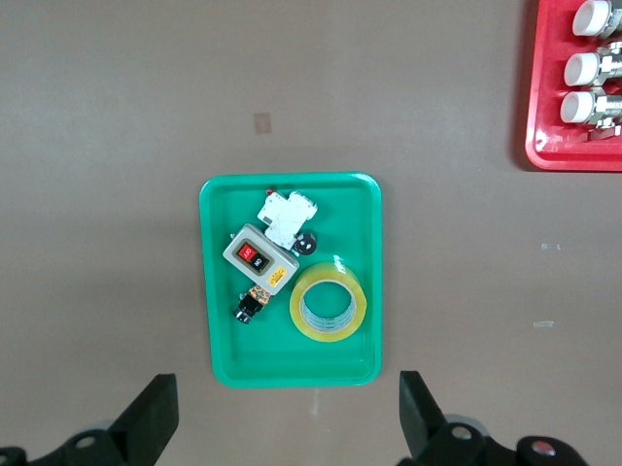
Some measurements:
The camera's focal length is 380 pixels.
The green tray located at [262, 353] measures 25.9 centimetres across.
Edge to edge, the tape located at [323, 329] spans 10.8 centimetres.
